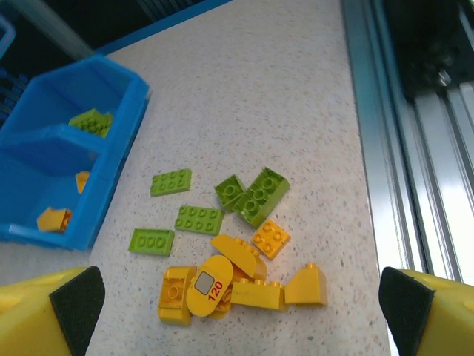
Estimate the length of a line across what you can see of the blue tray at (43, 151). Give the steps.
Actual size ≈ 31.6 cm
Edges: (25, 243), (98, 55)
Size in pixels = sqrt((98 - 25)^2 + (243 - 55)^2) = 202 px
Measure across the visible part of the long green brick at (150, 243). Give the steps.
Actual size ≈ 3.3 cm
Edges: (150, 253), (152, 229)
Size in pixels = sqrt((152 - 150)^2 + (253 - 229)^2) = 24 px
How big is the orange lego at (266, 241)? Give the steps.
Actual size ≈ 3.1 cm
Edges: (260, 250), (279, 227)
Size in pixels = sqrt((279 - 260)^2 + (250 - 227)^2) = 30 px
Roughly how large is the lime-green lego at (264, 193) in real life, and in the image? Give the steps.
Actual size ≈ 6.4 cm
Edges: (244, 218), (280, 175)
Size in pixels = sqrt((280 - 244)^2 + (218 - 175)^2) = 56 px
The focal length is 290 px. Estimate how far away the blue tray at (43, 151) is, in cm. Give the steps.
Depth = focal length * actual size / size in pixels = 290 * 31.6 / 202 = 45.4 cm
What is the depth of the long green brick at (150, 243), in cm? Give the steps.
Depth = focal length * actual size / size in pixels = 290 * 3.3 / 24 = 39.9 cm
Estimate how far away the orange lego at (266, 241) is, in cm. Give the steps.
Depth = focal length * actual size / size in pixels = 290 * 3.1 / 30 = 30.0 cm
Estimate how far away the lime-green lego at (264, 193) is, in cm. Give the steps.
Depth = focal length * actual size / size in pixels = 290 * 6.4 / 56 = 33.1 cm
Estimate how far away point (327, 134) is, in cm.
34.6
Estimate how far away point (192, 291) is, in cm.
29.4
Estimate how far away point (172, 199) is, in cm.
40.7
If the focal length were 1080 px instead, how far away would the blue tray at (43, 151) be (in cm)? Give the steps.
Depth = focal length * actual size / size in pixels = 1080 * 31.6 / 202 = 169.0 cm
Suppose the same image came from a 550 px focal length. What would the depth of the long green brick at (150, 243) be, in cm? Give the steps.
Depth = focal length * actual size / size in pixels = 550 * 3.3 / 24 = 75.6 cm
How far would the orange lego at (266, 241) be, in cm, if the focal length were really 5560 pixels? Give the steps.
Depth = focal length * actual size / size in pixels = 5560 * 3.1 / 30 = 574.5 cm
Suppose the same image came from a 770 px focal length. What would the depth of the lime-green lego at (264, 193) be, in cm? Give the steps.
Depth = focal length * actual size / size in pixels = 770 * 6.4 / 56 = 88.0 cm
